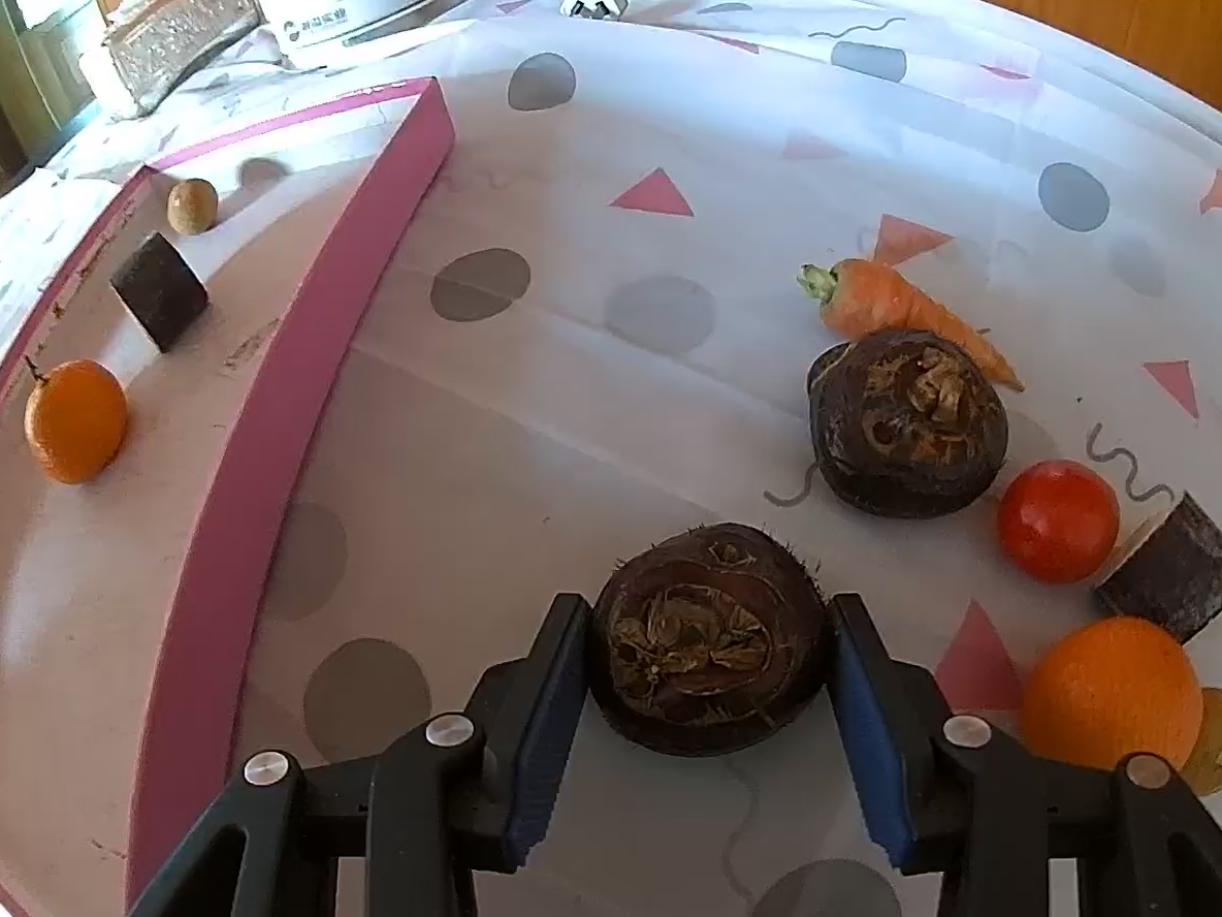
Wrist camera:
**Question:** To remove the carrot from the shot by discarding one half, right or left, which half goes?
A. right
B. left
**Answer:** A. right

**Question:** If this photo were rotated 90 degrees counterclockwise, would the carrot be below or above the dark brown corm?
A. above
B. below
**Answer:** A. above

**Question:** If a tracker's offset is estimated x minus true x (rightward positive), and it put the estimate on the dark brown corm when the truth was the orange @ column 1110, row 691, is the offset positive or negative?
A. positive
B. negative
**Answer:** B. negative

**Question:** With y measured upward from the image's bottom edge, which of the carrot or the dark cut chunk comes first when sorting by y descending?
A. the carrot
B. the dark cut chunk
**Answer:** A. the carrot

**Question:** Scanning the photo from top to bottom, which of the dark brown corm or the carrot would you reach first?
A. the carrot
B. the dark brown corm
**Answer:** A. the carrot

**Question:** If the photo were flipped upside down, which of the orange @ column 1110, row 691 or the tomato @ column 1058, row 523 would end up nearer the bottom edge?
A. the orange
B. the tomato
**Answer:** B. the tomato

